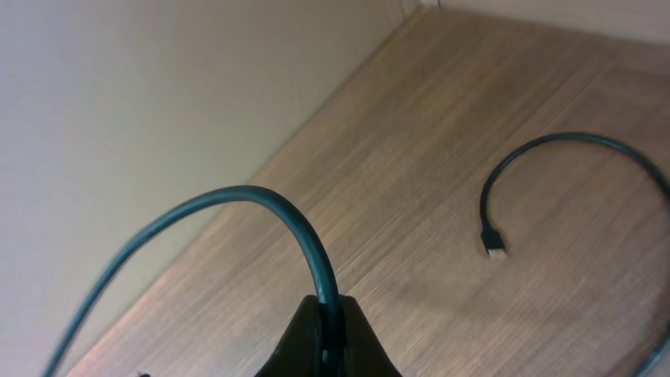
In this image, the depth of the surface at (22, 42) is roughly 0.307 meters.
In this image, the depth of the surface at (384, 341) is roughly 0.308 meters.
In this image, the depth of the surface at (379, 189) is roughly 0.393 meters.
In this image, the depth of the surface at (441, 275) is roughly 0.312 meters.
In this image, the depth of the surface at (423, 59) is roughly 0.462 meters.
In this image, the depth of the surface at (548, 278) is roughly 0.270 meters.
